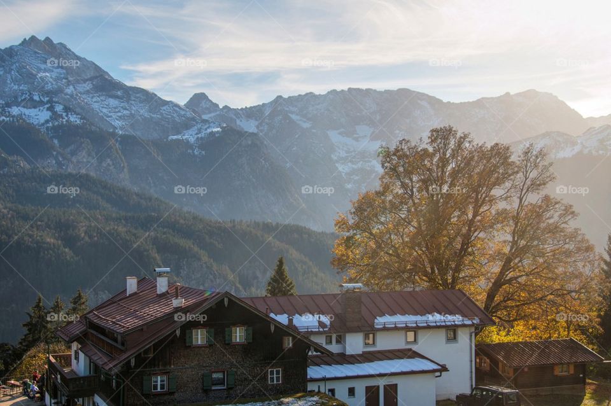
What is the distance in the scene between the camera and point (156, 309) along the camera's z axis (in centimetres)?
3519

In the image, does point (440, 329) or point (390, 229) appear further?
point (390, 229)

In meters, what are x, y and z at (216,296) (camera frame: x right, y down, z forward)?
(-4.52, 4.74, 32.41)

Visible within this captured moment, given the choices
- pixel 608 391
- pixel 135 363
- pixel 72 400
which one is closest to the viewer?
pixel 135 363

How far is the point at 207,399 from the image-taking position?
107 feet

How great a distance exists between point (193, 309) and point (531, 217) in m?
28.0

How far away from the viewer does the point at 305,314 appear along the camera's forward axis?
38938 mm

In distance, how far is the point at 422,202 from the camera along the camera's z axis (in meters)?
50.8

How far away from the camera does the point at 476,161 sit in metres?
49.6

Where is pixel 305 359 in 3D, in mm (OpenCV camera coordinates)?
(17, 8501, 34906)

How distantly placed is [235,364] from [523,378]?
20049 mm

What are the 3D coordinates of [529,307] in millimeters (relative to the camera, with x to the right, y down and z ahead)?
(16726, 7828, 47969)

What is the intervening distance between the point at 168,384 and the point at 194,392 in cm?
138

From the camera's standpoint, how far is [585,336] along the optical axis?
59844 millimetres

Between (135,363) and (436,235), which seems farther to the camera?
(436,235)

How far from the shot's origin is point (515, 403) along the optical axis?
116 feet

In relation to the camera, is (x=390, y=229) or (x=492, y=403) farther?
(x=390, y=229)

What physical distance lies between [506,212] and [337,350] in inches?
742

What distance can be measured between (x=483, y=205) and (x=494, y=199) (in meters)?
1.01

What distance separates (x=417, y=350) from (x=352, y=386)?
258 inches

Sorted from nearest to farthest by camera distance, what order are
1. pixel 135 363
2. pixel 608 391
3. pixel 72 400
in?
pixel 135 363
pixel 72 400
pixel 608 391

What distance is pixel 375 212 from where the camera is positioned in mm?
50344

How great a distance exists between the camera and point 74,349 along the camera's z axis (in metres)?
42.7
